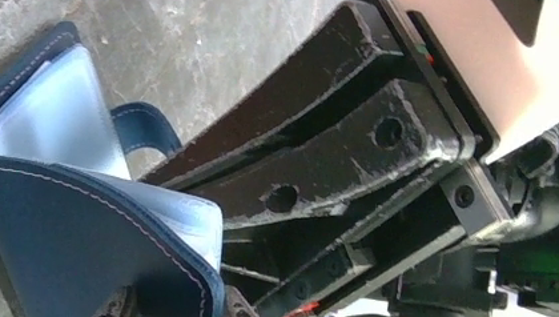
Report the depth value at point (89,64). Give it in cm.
20 cm.
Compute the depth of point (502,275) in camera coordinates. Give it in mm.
274 mm.
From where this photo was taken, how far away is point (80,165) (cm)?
20 cm.
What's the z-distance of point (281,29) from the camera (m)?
0.40 m.
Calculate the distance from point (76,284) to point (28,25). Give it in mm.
90 mm.
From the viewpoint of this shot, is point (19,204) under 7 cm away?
No.
